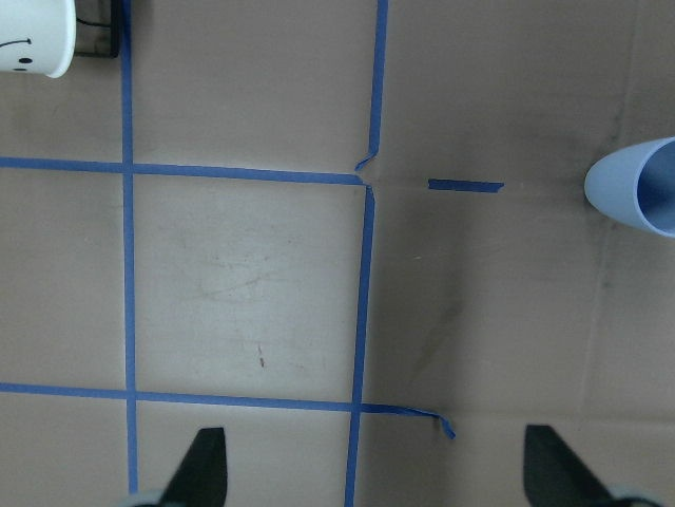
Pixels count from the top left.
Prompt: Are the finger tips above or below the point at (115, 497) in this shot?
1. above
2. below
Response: 1

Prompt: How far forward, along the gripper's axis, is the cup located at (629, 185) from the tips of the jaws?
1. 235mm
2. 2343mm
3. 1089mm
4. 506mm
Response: 1

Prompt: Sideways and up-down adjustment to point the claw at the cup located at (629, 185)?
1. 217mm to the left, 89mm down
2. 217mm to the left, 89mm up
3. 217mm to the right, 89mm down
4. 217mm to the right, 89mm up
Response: 4

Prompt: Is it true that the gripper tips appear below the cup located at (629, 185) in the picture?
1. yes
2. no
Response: 1

